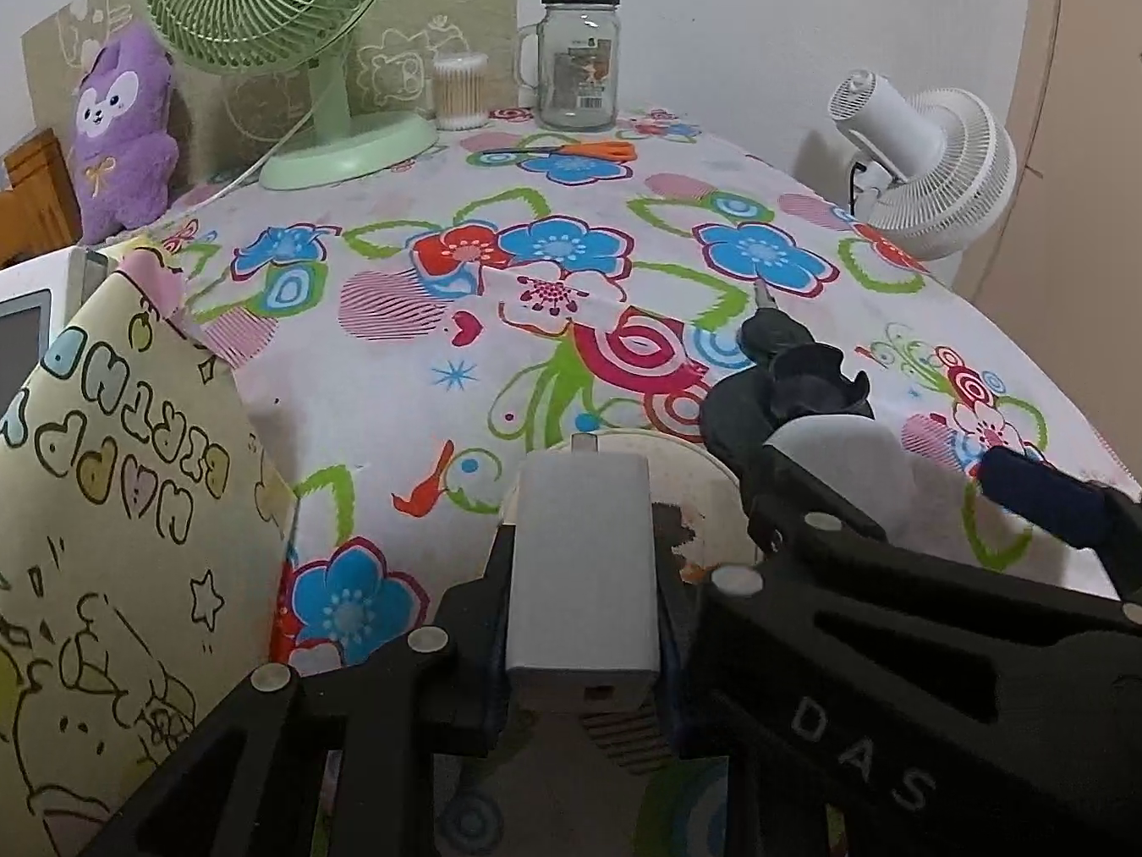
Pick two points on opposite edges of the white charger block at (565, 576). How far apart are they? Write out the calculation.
Real span ≈ 2.5 cm
Opposite edges: (511, 578), (655, 574)
Span in the image = √((655 - 511)² + (578 - 574)²) = 144 px
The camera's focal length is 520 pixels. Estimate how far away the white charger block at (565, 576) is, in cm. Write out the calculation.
Distance from the camera = focal length · real span / span in the image = 520 · 2.5 / 144 = 9.0 cm
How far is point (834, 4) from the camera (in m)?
0.51
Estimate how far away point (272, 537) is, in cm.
12.3
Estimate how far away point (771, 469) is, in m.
0.11
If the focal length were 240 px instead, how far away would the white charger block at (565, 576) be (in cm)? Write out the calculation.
Distance from the camera = focal length · real span / span in the image = 240 · 2.5 / 144 = 4.2 cm
